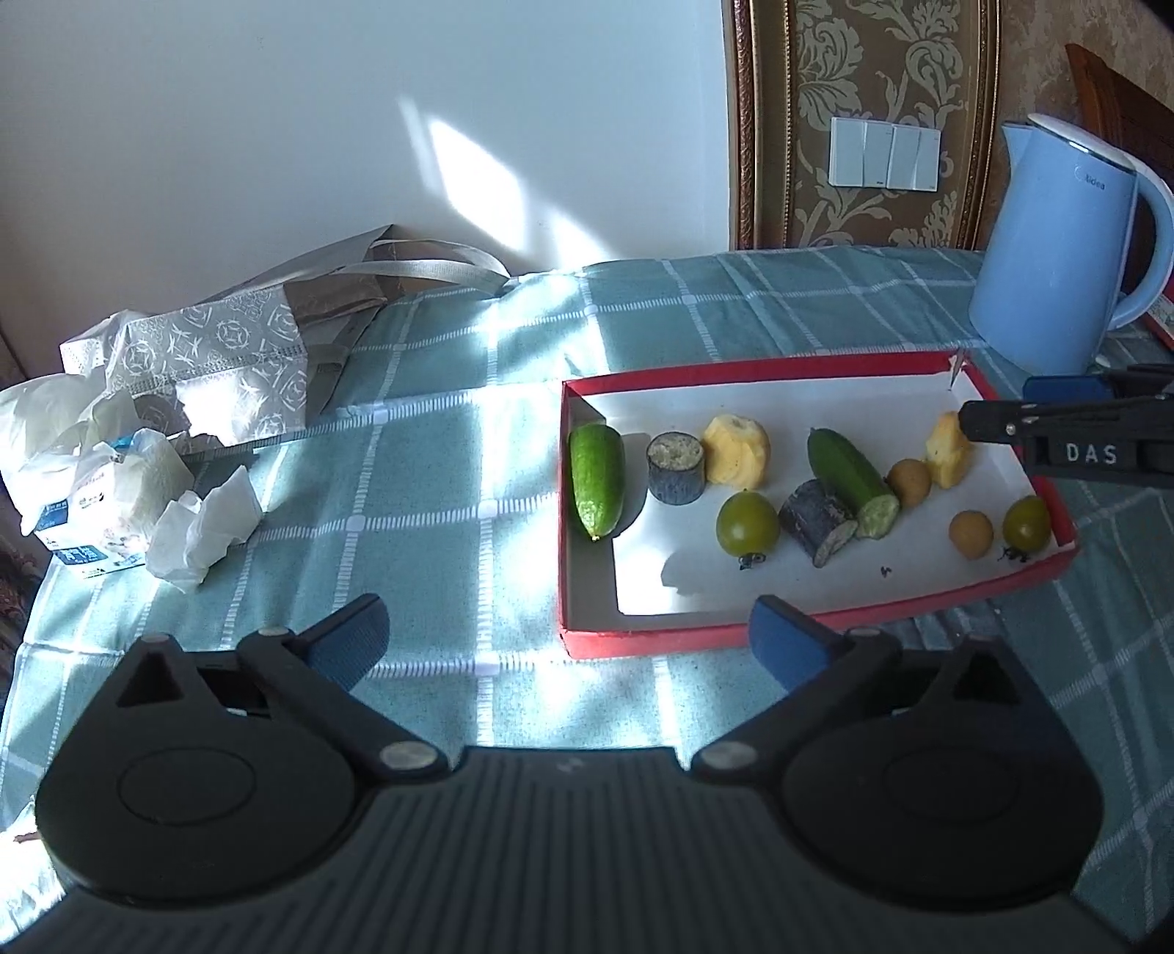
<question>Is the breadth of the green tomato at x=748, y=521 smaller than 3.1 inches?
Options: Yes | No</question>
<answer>Yes</answer>
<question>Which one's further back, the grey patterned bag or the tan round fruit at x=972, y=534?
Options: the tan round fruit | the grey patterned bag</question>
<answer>the grey patterned bag</answer>
